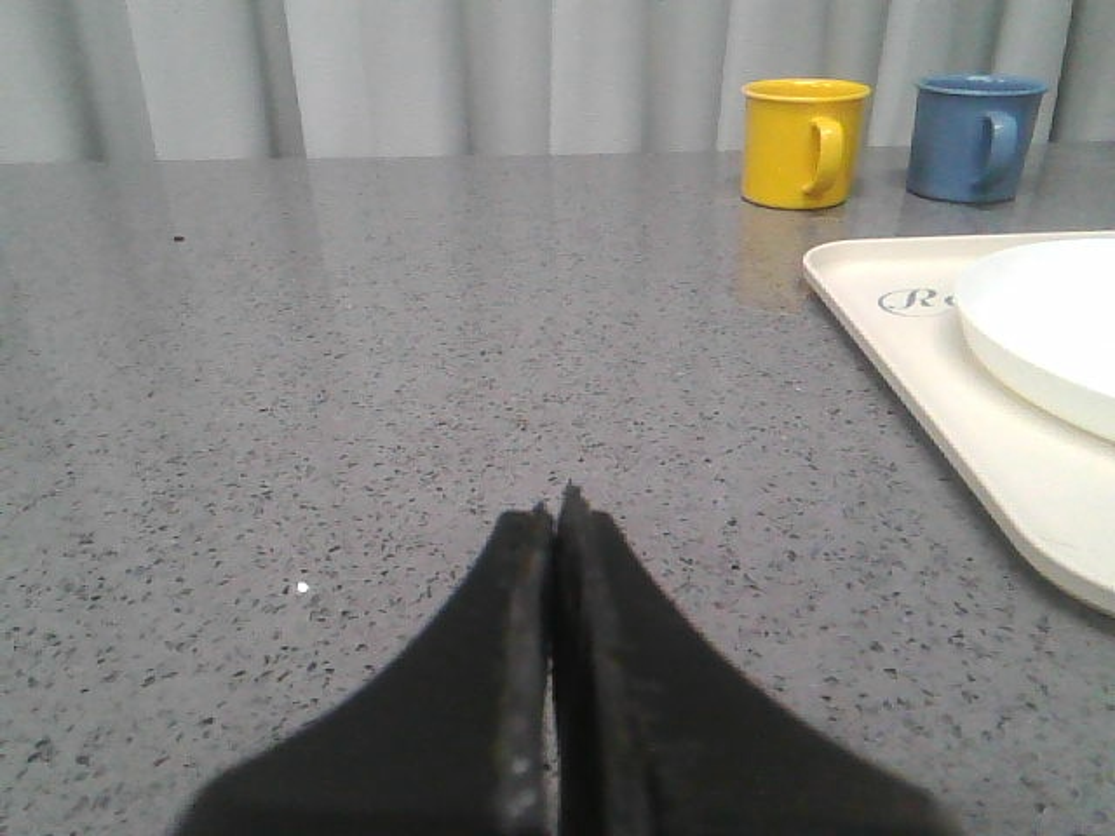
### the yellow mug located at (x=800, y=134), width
about 6.8 centimeters

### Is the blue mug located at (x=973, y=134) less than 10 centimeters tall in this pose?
yes

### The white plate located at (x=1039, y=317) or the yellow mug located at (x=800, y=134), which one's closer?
the white plate

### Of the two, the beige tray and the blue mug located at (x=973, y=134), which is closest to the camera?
the beige tray

